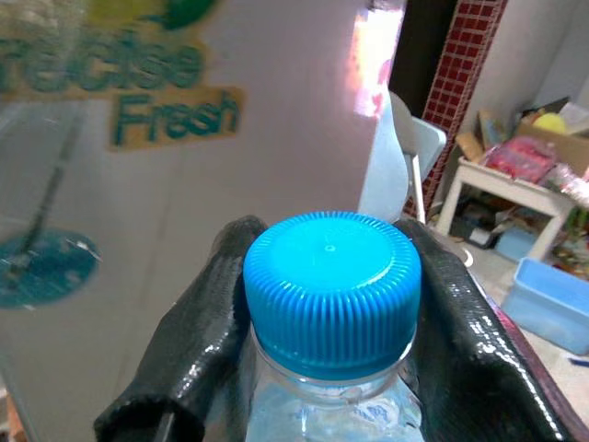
the ribbed blue cap aperture needed	3 cm
